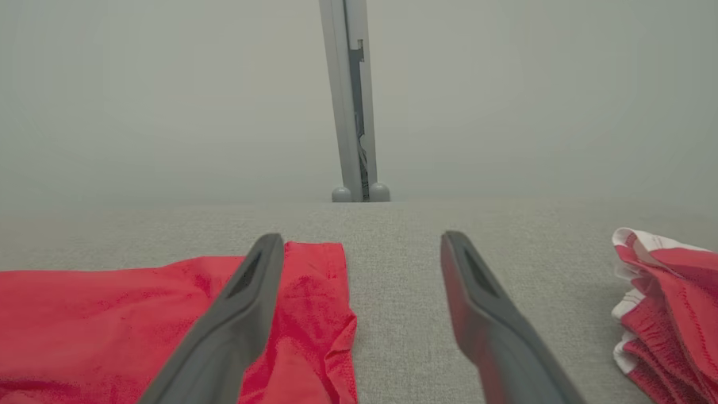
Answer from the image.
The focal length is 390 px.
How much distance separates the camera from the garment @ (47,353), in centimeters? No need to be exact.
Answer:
In camera coordinates, the garment @ (47,353) has a depth of 22 centimeters.
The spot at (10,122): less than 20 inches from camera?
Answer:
No.
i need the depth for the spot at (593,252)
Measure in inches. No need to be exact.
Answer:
The z-distance from the camera to the spot at (593,252) is 13 inches.
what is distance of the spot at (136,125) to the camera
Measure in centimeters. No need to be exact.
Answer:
From the viewpoint of this photo, the spot at (136,125) is 74 centimeters away.
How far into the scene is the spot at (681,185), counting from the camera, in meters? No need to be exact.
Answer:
The camera sees the spot at (681,185) at a depth of 0.70 meters.
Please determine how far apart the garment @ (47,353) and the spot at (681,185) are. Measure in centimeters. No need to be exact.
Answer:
The segment joining the garment @ (47,353) and the spot at (681,185) has a length of 91 centimeters.
